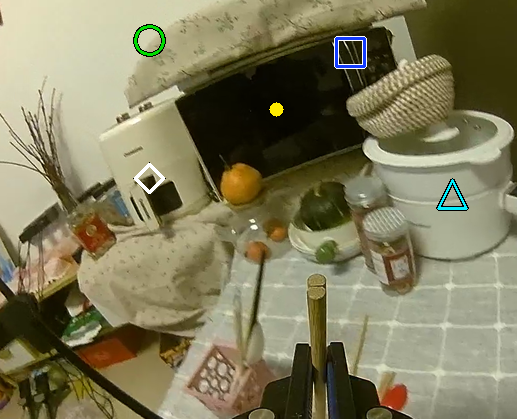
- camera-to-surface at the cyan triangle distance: 37 cm
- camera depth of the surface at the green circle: 85 cm
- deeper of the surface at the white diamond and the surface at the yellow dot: The surface at the white diamond
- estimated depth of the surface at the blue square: 57 cm
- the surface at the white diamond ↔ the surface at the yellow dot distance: 33 cm
